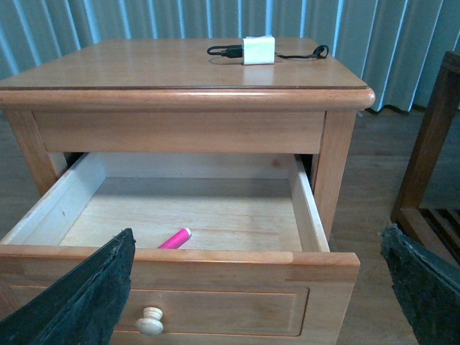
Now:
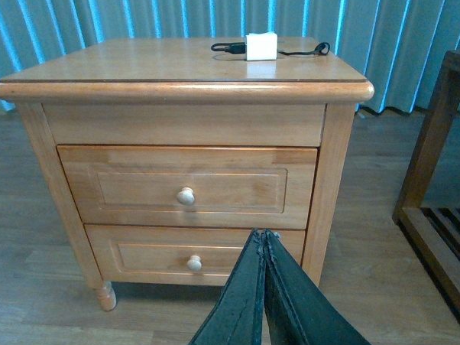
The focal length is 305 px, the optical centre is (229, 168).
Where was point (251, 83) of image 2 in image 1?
[248, 90]
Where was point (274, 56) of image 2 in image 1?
[272, 60]
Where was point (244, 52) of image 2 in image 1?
[241, 56]
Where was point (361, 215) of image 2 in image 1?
[359, 216]
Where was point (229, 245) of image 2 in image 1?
hidden
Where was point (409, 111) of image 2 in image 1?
[407, 109]
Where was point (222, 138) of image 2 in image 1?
[219, 145]
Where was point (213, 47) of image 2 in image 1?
[210, 51]
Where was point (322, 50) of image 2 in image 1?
[321, 53]
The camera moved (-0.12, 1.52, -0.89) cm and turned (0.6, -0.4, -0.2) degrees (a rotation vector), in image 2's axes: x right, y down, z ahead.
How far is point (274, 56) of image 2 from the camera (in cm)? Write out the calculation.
Same point in image 1: (272, 60)
Lens distortion: small
Corrected for the turn = (272, 60) rotated by (-0.6, 0.4, 0.2) degrees = (274, 64)
Disparity in y = 64 - 56 = 8 px, too small to triangulate
Estimated depth ≈ 46.4 cm
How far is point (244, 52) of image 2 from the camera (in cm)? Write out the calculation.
Same point in image 1: (241, 56)
Lens distortion: small
Corrected for the turn = (241, 56) rotated by (-0.6, 0.4, 0.2) degrees = (243, 60)
Disparity in y = 60 - 52 = 8 px, too small to triangulate
Estimated depth ≈ 46.7 cm
